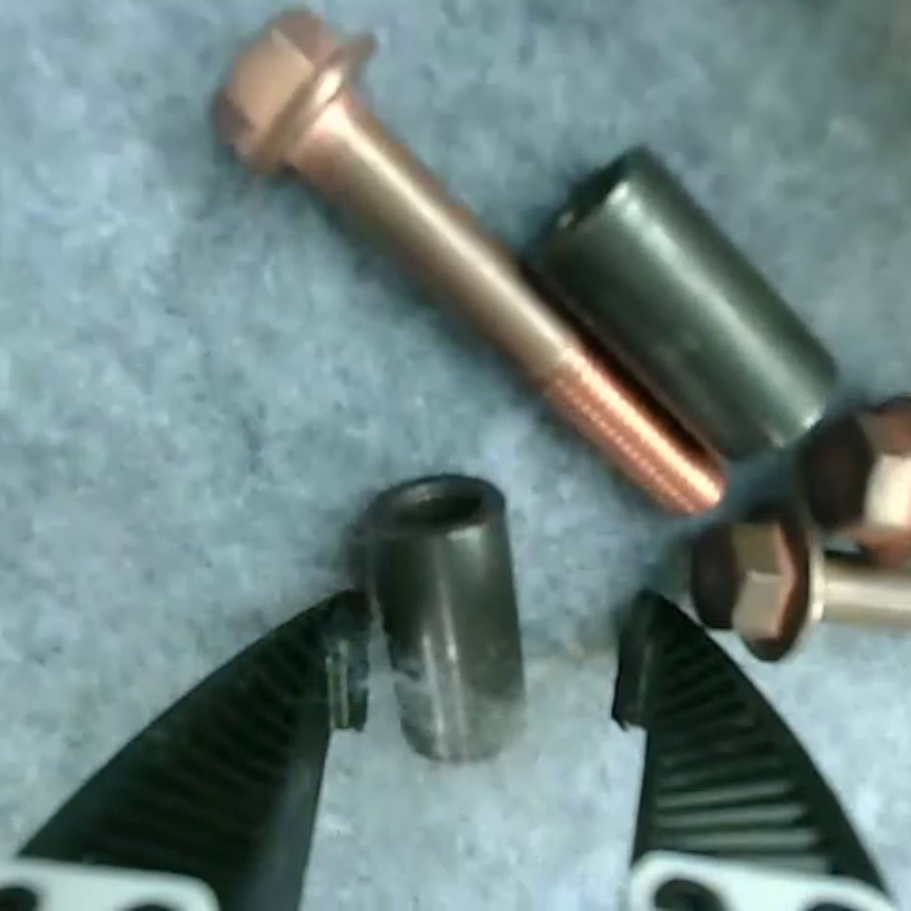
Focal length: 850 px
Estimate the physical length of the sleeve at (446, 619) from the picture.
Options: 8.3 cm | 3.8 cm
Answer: 3.8 cm
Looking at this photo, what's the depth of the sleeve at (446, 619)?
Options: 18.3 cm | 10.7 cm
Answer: 10.7 cm
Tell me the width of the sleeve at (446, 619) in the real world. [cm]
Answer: 1.8 cm
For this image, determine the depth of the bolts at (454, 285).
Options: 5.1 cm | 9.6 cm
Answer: 9.6 cm
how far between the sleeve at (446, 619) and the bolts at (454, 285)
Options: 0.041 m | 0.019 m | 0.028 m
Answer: 0.041 m
